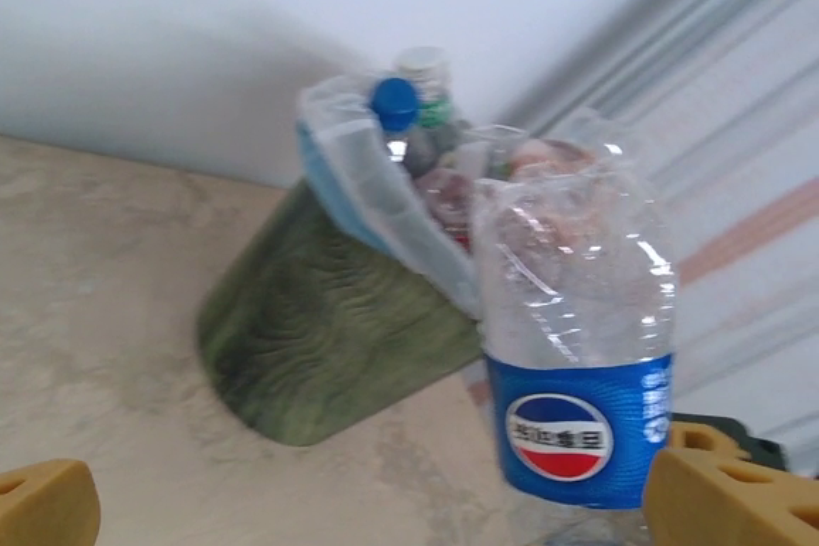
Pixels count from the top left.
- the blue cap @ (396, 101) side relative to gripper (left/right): right
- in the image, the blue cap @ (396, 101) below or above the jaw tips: above
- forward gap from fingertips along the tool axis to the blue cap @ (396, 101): 29.9 cm
